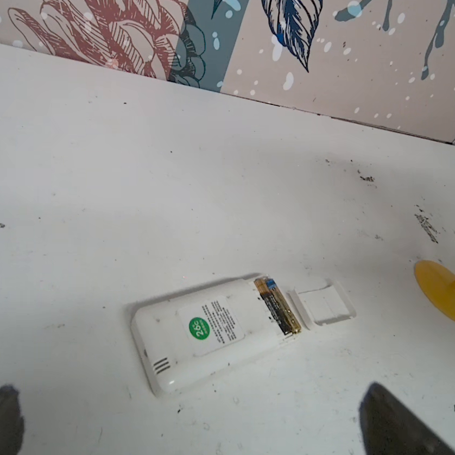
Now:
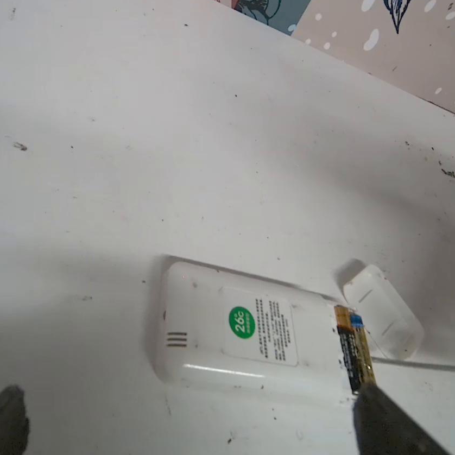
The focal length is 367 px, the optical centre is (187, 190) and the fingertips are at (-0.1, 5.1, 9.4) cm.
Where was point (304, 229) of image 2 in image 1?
[237, 246]
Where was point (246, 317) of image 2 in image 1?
[201, 323]
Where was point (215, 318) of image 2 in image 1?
[181, 335]
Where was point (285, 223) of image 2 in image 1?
[221, 244]
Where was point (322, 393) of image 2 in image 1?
[266, 347]
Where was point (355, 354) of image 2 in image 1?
[278, 307]
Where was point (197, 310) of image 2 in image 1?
[167, 336]
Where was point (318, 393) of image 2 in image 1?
[264, 348]
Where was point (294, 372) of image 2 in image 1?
[244, 343]
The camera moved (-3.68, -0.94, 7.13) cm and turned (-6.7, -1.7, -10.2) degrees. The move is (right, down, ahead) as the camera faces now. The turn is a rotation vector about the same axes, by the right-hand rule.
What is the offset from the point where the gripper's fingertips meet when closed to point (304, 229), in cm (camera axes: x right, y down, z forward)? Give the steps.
In image 1: (237, 246)
Lens distortion: small
With the camera's turn undone = (237, 246) rotated by (6.7, 1.7, 10.2) degrees = (241, 212)
Shift in x = 241 − 304 = -63 px
Pixels from centre = 241 − 187 = 54 px
Depth = (focal length × move right − pixels from centre × move ahead) ÷ shift = (367 × (-3.68) − 54 × 7.13) ÷ (-63) = (-1350.56 − 385.02) ÷ (-63) = -1735.58 ÷ (-63) = 27.5 cm
Right of the camera ≈ 8.8 cm
Down from the camera ≈ 2.7 cm
From the fingertips = (right, down, depth) − fingertips = (8.8, 2.7, 27.5) − (-0.1, 5.1, 9.4) = (8.9, -2.4, 18.1) cm
If I closed now, would that point be between the fingertips? no
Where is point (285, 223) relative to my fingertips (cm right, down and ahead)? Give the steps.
In image 1: (221, 244)
Lens distortion: small
With the camera's turn undone = (221, 244) rotated by (6.7, 1.7, 10.2) degrees = (225, 207)
Shift in x = 225 − 285 = -60 px
Pixels from centre = 225 − 187 = 38 px
Depth = (focal length × move right − pixels from centre × move ahead) ÷ shift = (367 × (-3.68) − 38 × 7.13) ÷ (-60) = (-1350.56 − 270.94) ÷ (-60) = -1621.5 ÷ (-60) = 27.0 cm
Right of the camera ≈ 7.2 cm
Down from the camera ≈ 2.2 cm
From the fingertips = (right, down, depth) − fingertips = (7.2, 2.2, 27.0) − (-0.1, 5.1, 9.4) = (7.3, -2.9, 17.6) cm
If I closed now, would that point be between the fingertips? no
